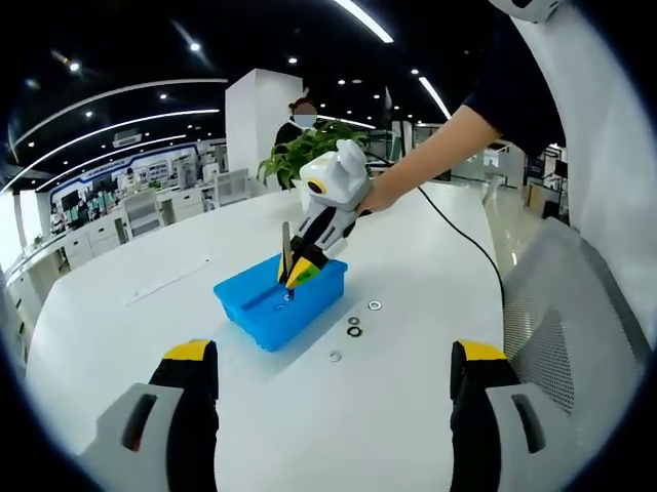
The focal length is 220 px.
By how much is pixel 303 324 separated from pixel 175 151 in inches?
263.29

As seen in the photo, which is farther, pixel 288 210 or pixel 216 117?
pixel 216 117

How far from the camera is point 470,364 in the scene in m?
0.072

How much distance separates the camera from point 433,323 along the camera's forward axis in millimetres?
260

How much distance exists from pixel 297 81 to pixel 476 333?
429.5cm

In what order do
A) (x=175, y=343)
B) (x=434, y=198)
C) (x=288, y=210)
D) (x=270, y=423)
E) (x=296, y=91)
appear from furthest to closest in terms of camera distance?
(x=296, y=91)
(x=434, y=198)
(x=288, y=210)
(x=175, y=343)
(x=270, y=423)

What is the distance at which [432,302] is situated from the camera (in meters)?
0.301

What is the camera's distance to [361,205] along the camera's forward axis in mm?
290

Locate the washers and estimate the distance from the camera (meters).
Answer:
[353,330], 0.265 meters

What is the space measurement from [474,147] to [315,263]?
0.280 metres

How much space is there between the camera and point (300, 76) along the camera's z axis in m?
3.074

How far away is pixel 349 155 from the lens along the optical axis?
0.236m

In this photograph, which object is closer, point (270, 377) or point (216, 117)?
point (270, 377)

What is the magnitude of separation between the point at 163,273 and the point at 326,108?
223.84 inches

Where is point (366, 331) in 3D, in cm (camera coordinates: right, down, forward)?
(4.4, 11.0, 26.1)

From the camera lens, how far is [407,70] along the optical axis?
2.953m

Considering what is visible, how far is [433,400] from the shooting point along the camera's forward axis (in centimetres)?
15.7

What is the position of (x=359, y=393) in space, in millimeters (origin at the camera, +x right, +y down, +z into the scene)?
(27, 147, 179)

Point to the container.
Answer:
(269, 308)
